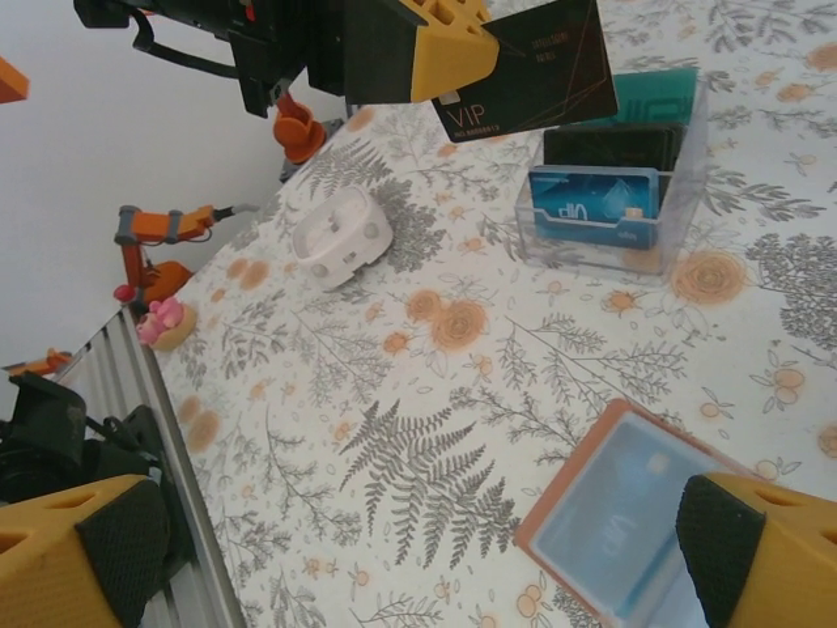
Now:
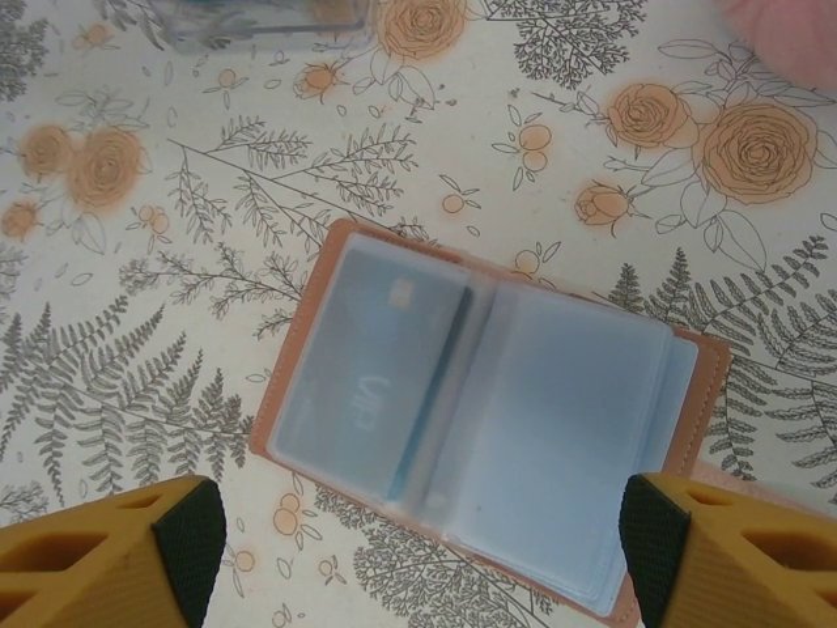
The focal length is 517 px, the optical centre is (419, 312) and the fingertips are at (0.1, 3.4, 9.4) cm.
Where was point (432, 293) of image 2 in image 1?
[682, 470]
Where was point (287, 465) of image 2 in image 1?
[541, 561]
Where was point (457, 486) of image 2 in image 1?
[677, 626]
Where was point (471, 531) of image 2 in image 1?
out of view
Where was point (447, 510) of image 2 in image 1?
out of view
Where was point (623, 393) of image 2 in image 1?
out of view
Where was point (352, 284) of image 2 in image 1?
[620, 446]
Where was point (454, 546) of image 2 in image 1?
out of view
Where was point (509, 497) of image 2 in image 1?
out of view
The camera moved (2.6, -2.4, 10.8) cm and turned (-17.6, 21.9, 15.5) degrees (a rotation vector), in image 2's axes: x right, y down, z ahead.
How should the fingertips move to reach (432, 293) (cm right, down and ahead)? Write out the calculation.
In image 1: (682, 470)
Lens distortion: small, but there's too little parallax to triangulate reliably
Depth ~ 19.8 cm
Right of the camera = (x - centre x) * depth / focal length = (432 - 419) * 19.8 / 517 = 0.5 cm
Down from the camera = (y - centre y) * depth / focal length = (293 - 312) * 19.8 / 517 = -0.7 cm
From the fingertips = (right, down, depth) - fingertips = (0.5, -0.7, 19.8) - (0.1, 3.4, 9.4) = (0.4, -4.1, 10.4) cm
Between the fingers? no
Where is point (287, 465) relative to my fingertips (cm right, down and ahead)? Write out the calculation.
In image 1: (541, 561)
Lens distortion: small
Without the rotation = (541, 561) rotated by (17.6, -21.9, -15.5) degrees = (375, 371)
Shift in y = 371 - 465 = -94 px
Pixels from centre = 371 - 312 = 59 px
Depth = (focal length * move down - pixels from centre * move ahead) / shift = (517 * (-2.4) - 59 * 10.8) / (-94) = (-1240.8 - 637.2) / (-94) = -1878 / (-94) = 20.0 cm
Right of the camera = (x - centre x) * depth / focal length = (287 - 419) * 20.0 / 517 = -5.1 cm
Down from the camera = (y - centre y) * depth / focal length = (465 - 312) * 20.0 / 517 = 5.9 cm
From the fingertips = (right, down, depth) - fingertips = (-5.1, 5.9, 20.0) - (0.1, 3.4, 9.4) = (-5.2, 2.5, 10.6) cm
Between the fingers? no
